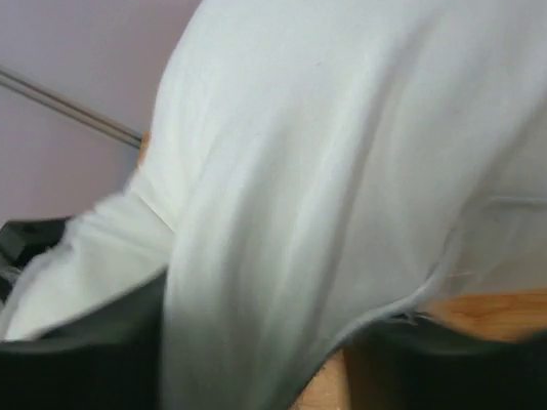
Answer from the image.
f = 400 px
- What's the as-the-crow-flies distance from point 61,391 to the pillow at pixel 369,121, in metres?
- 0.081 metres.
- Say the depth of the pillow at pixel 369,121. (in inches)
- 3.7 inches.
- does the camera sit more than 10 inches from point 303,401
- Yep.
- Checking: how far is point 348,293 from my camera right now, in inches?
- 3.7 inches.
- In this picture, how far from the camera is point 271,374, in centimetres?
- 9.1 centimetres.
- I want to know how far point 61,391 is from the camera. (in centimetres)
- 6.5 centimetres.
